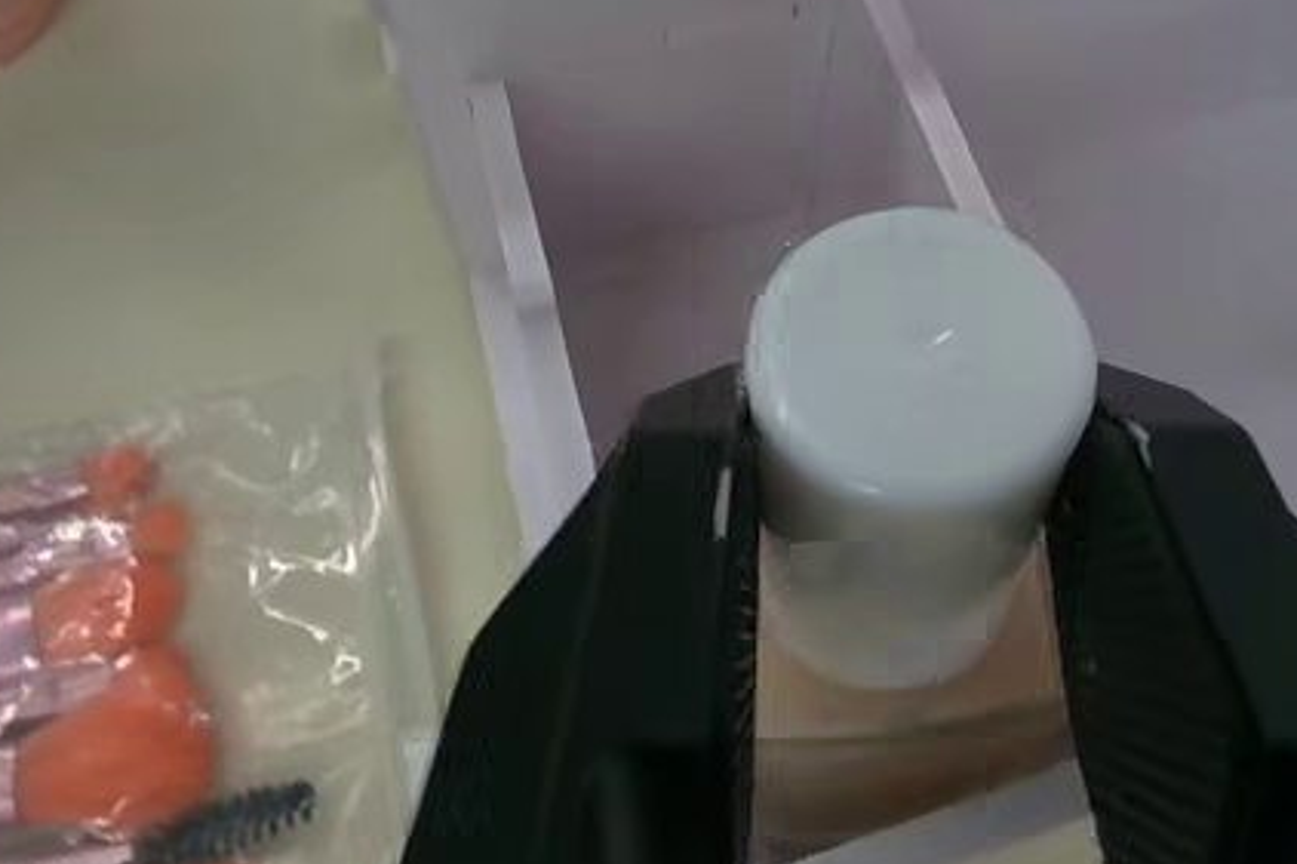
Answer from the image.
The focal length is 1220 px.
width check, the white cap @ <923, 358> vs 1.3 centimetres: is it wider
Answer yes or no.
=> yes
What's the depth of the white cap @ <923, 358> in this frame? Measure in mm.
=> 86
